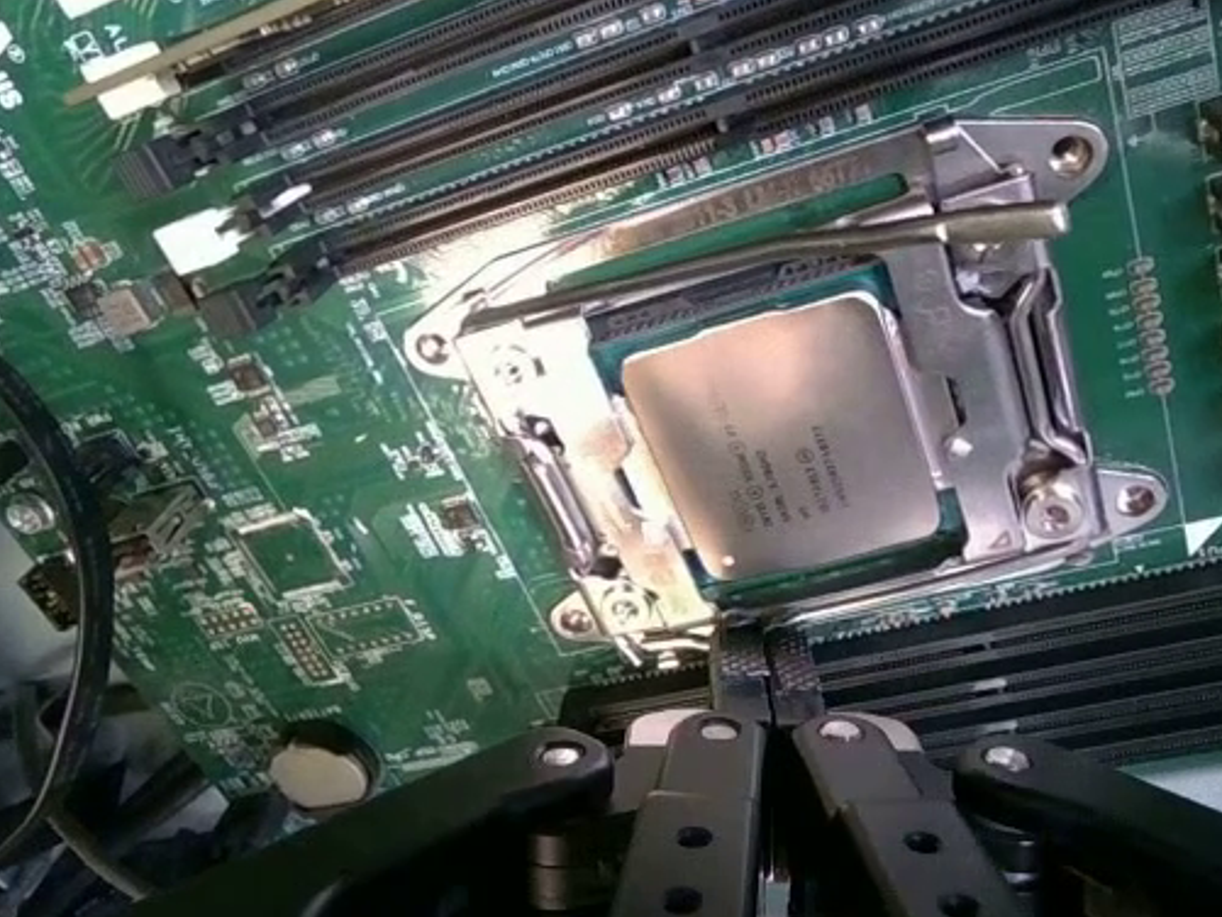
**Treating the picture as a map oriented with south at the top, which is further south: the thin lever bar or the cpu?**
the thin lever bar

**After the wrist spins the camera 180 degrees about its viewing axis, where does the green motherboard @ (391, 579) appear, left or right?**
right

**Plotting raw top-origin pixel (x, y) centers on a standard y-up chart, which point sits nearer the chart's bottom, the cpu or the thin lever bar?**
the thin lever bar

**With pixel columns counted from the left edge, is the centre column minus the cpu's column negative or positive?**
negative

